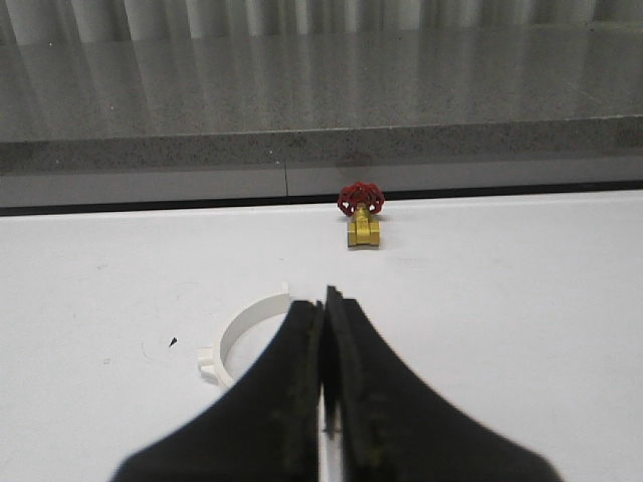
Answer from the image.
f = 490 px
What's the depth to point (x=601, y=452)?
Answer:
0.305 metres
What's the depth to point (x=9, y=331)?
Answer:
0.427 metres
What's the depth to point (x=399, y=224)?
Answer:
0.550 metres
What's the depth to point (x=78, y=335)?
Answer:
0.419 metres
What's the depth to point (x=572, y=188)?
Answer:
0.591 metres
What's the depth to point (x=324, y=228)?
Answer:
0.552 metres
